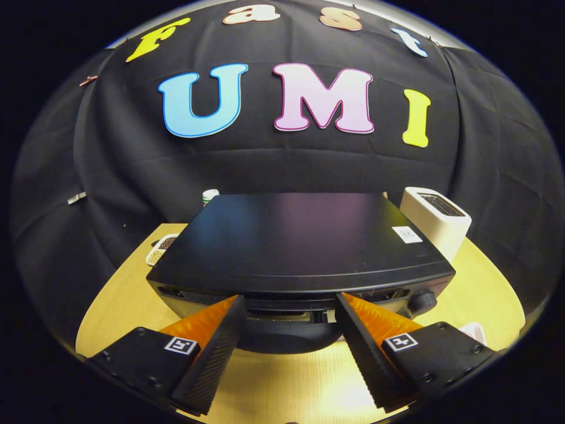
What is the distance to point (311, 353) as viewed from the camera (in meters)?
0.215

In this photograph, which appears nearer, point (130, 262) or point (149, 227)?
point (130, 262)

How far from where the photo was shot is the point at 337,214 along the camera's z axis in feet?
0.811

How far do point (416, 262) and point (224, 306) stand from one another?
0.588 ft

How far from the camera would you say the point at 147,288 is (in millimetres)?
327

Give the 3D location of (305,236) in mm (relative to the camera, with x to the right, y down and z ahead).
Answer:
(24, 30, 205)

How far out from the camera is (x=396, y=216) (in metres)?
0.236

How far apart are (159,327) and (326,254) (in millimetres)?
341

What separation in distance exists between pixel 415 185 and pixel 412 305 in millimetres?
786

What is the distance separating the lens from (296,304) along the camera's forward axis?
140 mm

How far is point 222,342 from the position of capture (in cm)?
7.9

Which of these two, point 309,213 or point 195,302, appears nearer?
point 195,302

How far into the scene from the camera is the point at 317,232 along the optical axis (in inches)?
8.31

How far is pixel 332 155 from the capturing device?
0.645 metres

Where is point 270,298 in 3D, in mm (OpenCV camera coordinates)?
(-10, 79, 140)

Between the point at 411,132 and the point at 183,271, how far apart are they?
0.897 m

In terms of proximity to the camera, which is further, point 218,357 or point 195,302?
point 195,302

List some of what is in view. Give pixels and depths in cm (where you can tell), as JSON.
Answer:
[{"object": "oven", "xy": [299, 244], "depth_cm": 19.3}, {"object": "knob", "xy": [422, 300], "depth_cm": 13.9}, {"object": "bottle cap", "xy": [210, 195]}, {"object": "pale wooden counter", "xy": [116, 306]}, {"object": "small white label", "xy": [407, 234], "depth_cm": 19.5}, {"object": "small tray", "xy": [162, 247]}]
